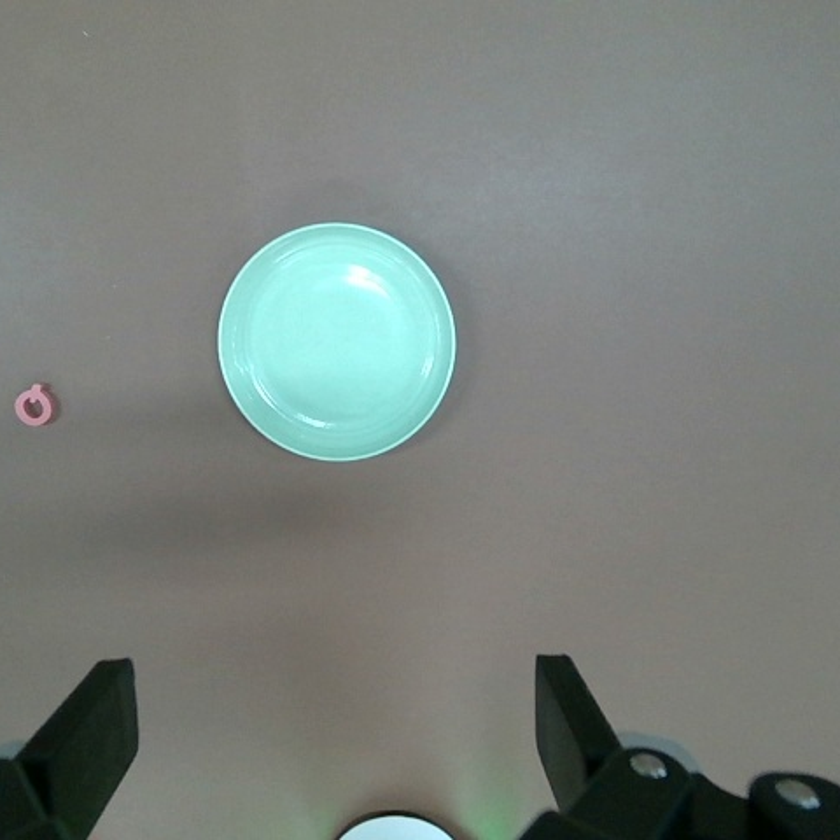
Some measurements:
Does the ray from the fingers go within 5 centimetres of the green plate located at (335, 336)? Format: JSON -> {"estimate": false}
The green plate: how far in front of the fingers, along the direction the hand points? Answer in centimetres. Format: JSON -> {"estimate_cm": 43.3}
